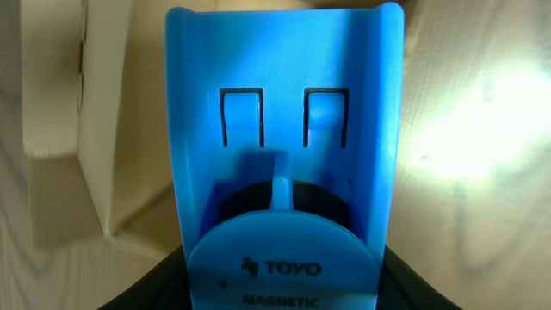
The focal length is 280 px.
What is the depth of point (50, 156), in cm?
27.1
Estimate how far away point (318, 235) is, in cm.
6.6
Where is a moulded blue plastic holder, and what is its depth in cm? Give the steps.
Pixel: (284, 77)
Edges: (171, 156), (395, 156)
Size in the image = 395 - 171 = 224 px
Physical size ≈ 5.2 cm
Depth = focal length × physical size / size in the image = 280 × 5.2 / 224 = 6.5 cm
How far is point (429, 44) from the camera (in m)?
0.22
